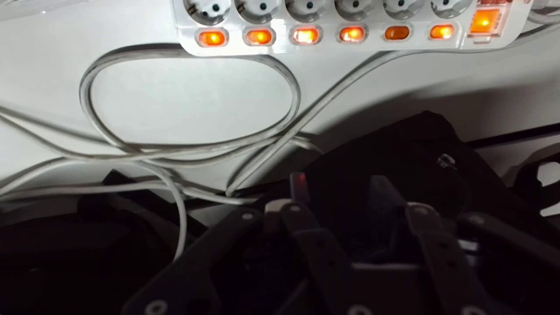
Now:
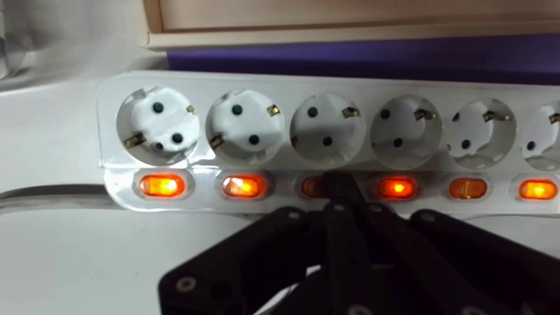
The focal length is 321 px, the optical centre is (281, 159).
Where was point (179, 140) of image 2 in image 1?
[217, 8]
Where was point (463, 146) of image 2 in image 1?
[399, 4]
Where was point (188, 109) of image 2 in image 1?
out of view
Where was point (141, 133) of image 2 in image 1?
[194, 5]
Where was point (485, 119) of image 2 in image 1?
out of view
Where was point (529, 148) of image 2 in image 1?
[444, 3]
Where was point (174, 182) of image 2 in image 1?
[218, 36]
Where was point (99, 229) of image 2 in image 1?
[172, 71]
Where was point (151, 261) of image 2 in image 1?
[206, 91]
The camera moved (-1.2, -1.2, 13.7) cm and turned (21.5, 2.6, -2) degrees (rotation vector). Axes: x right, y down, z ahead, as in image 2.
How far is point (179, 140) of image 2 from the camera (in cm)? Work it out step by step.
In image 1: (217, 8)
Lens distortion: small
With the camera's turn undone = (217, 8) rotated by (-21.5, -2.6, 2) degrees = (211, 135)
Parallax in x = 211 - 179 = 32 px
Pixels from centre = 211 - 281 = -70 px
Depth = (focal length × move right - pixels from centre × move ahead) / parallax = (321 × (-1.2) - (-70) × 13.7) / 32 = (-385.2 - (-959)) / 32 = 573.8 / 32 = 17.9 cm
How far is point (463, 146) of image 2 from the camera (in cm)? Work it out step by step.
In image 1: (399, 4)
Lens distortion: small
With the camera's turn undone = (399, 4) rotated by (-21.5, -2.6, 2) degrees = (375, 140)
Parallax in x = 375 - 463 = -88 px
Pixels from centre = 375 - 281 = 94 px
Depth = (focal length × move right - pixels from centre × move ahead) / parallax = (321 × (-1.2) - 94 × 13.7) / (-88) = (-385.2 - 1287.8) / (-88) = -1673 / (-88) = 19.0 cm
